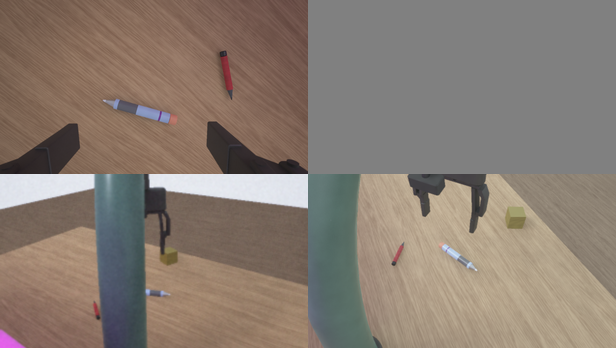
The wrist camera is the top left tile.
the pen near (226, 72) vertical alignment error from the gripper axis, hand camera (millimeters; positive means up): 43
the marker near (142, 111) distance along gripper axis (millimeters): 130
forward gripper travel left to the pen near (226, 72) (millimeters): 134
